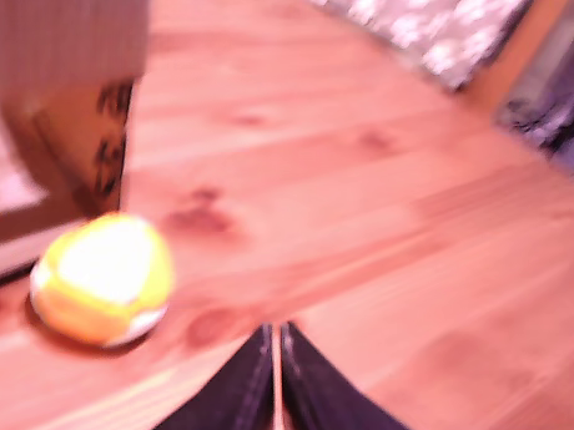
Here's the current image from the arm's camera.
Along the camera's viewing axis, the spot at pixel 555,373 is 31.6 centimetres out.
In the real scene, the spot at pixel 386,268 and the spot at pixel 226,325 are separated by 11.5 centimetres, point to point.
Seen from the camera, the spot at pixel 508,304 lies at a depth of 35.1 centimetres.
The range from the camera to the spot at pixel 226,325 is 27.6 centimetres.
